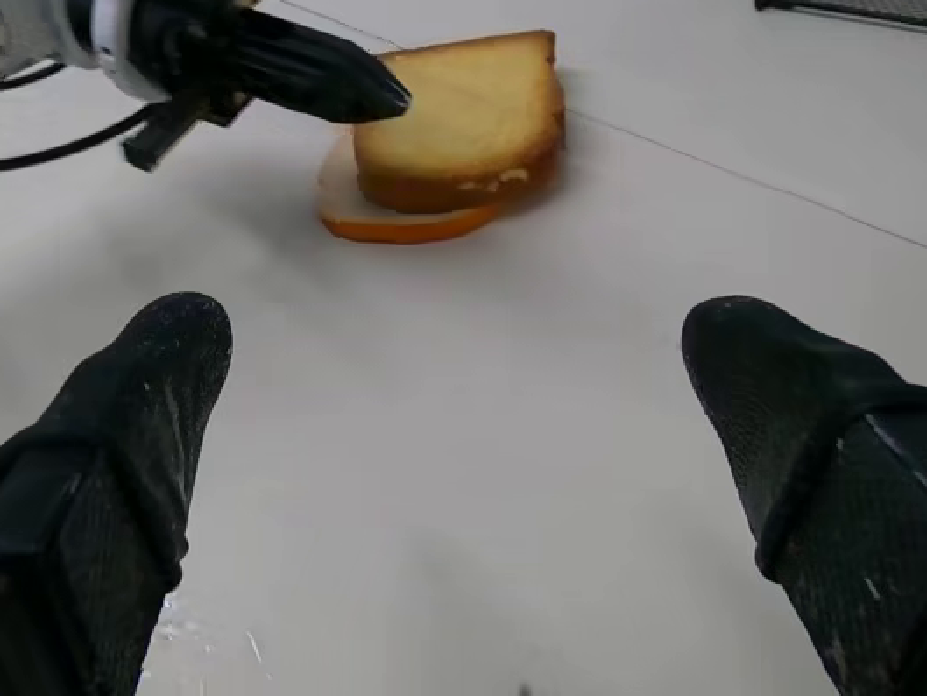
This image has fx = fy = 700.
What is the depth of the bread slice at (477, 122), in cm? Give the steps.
Actual size ~ 10.6 cm
Edges: (352, 143), (565, 108)
Apparent size = sqrt((565 - 352)**2 + (143 - 108)**2) = 216 px
Distance = focal length * actual size / apparent size = 700 * 10.6 / 216 = 34.4 cm
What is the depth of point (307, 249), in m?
0.343
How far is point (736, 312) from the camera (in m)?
0.094
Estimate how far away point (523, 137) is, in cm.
32.3
